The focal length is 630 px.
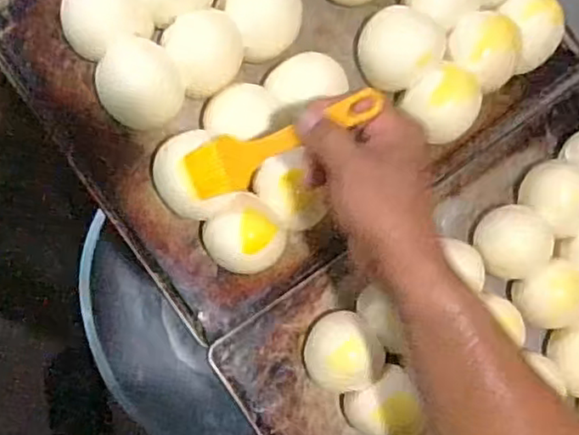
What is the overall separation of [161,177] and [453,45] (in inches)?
10.83

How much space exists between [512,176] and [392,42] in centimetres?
16.8

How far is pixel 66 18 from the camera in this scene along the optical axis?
1.584 feet

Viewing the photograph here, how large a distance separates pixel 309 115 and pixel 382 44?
0.514 feet

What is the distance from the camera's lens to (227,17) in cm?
51.0

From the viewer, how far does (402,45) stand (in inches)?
21.75

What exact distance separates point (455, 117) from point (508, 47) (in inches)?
3.00

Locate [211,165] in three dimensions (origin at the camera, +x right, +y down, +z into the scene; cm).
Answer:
(-5.9, -3.8, 46.7)

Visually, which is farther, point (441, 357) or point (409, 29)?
point (409, 29)

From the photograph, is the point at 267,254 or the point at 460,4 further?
the point at 460,4

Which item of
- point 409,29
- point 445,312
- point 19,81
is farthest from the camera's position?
point 409,29

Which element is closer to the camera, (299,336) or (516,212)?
(299,336)

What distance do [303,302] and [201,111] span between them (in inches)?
7.15

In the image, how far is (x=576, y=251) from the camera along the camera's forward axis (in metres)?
0.58

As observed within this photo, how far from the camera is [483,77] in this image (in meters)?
0.57

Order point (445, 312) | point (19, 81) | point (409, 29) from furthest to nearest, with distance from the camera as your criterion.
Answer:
point (409, 29)
point (19, 81)
point (445, 312)

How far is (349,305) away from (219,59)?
0.752ft

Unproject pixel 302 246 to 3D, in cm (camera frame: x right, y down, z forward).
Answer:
(0.9, 2.6, 54.5)

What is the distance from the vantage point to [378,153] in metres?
0.40

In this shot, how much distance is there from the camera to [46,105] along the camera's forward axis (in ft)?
1.62

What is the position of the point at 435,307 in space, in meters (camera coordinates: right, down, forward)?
(0.087, 0.056, 0.391)

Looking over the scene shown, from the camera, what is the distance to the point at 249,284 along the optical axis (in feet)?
1.73

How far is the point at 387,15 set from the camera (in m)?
0.57
